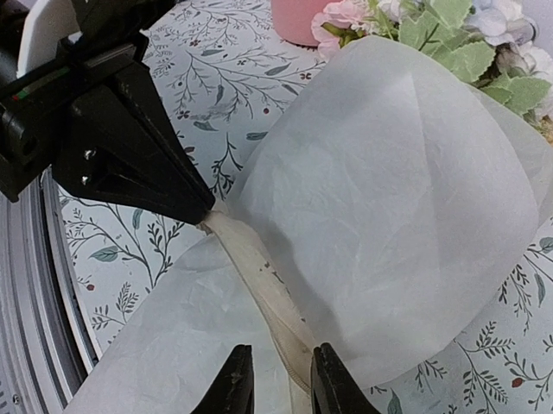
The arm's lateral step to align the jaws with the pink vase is 1.7 cm right.
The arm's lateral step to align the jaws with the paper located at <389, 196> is 5.5 cm right.
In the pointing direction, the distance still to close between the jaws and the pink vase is 29.9 cm.
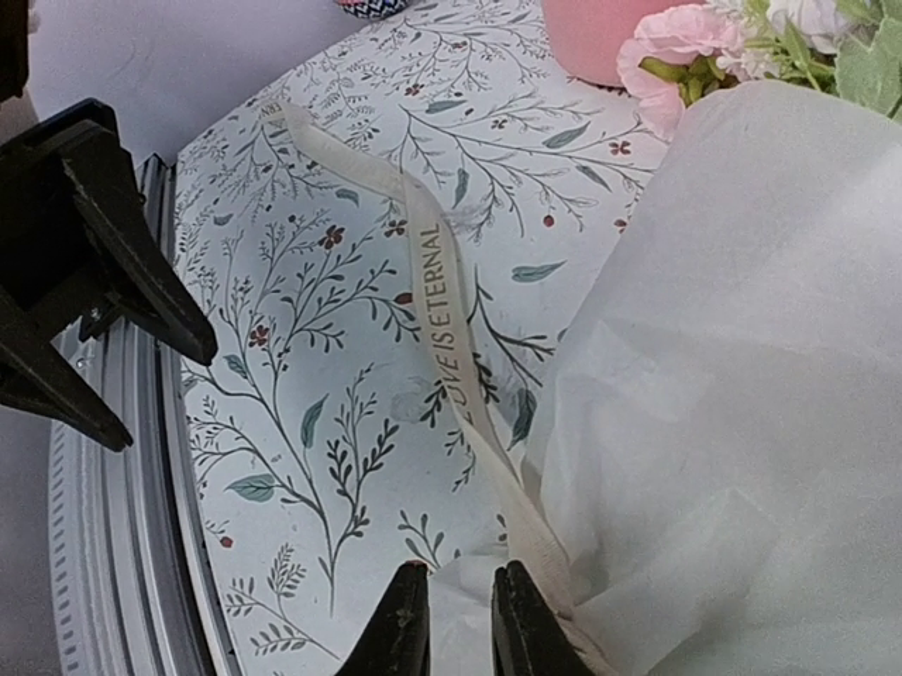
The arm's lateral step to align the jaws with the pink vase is 8.1 cm right.
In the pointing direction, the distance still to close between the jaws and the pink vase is 23.7 cm.
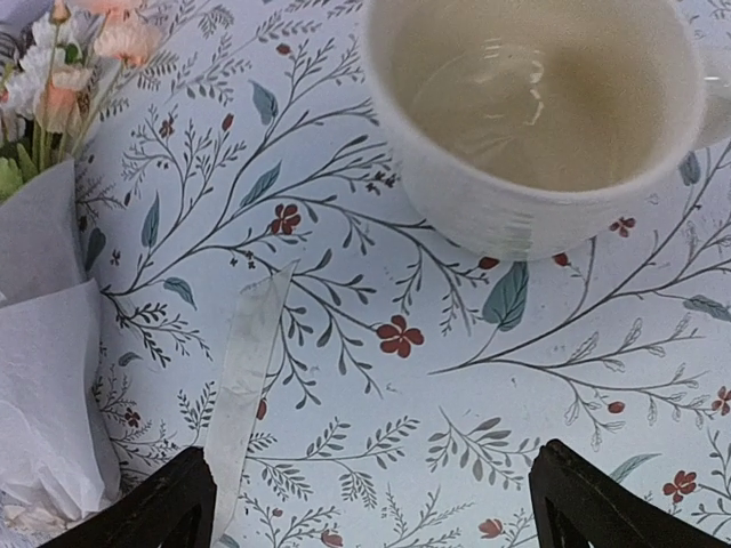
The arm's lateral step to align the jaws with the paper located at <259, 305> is 5.2 cm left.
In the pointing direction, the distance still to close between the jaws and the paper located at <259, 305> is 9.4 cm.
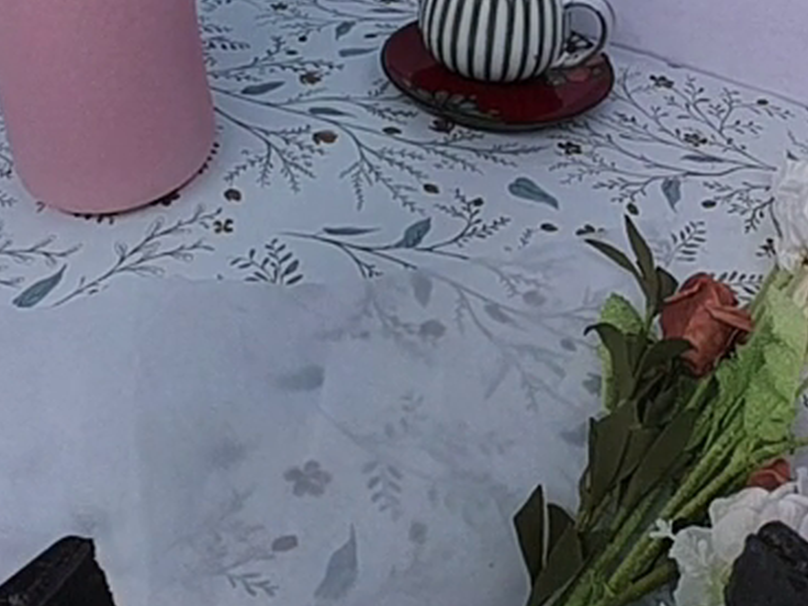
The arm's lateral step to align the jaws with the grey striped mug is 5.0 cm right.
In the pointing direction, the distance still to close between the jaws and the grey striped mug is 38.9 cm.
